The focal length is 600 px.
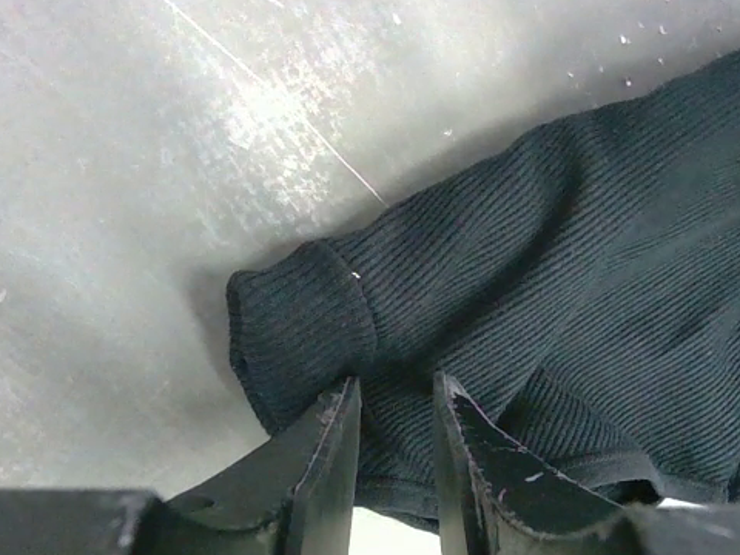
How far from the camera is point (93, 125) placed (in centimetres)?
12.2

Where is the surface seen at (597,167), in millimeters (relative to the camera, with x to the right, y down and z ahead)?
(59, -29, 157)

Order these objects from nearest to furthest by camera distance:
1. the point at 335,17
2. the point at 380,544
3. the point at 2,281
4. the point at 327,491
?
the point at 327,491
the point at 2,281
the point at 335,17
the point at 380,544

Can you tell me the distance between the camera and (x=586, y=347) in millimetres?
176

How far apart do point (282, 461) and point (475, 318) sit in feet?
0.242

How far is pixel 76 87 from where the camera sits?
12.0cm

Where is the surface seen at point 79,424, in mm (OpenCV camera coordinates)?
(-62, 31, 127)

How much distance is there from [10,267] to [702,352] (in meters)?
0.191

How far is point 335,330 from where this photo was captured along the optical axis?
138 mm

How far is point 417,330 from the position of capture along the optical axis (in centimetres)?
14.8

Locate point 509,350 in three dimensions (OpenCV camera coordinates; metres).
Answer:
(0.036, 0.019, 0.152)

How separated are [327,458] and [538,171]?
0.099m

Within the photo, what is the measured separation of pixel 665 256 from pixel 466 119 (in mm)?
77

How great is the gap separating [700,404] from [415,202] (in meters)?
0.116

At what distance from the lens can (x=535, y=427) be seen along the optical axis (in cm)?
16.3

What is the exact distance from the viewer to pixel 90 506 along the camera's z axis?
0.034 metres

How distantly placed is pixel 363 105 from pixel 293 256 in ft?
0.130

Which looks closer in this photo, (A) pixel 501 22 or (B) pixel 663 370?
(A) pixel 501 22

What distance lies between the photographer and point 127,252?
12.7cm

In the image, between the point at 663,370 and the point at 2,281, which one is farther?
the point at 663,370

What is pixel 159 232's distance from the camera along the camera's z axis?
5.10 inches

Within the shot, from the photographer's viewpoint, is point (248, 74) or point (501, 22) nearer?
point (248, 74)

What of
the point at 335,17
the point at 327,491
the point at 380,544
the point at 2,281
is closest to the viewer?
the point at 327,491
